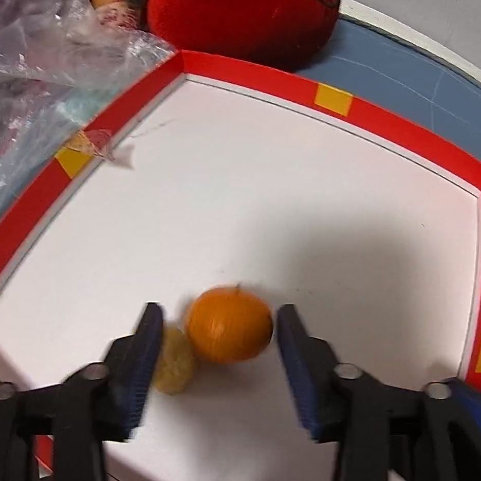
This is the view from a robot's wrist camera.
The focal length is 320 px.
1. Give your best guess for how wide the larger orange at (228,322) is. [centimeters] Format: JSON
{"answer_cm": 3.4}
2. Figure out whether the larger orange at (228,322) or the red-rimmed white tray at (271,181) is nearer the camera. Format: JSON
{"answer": "larger orange"}
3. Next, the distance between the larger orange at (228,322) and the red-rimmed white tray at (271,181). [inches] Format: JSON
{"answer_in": 4.0}
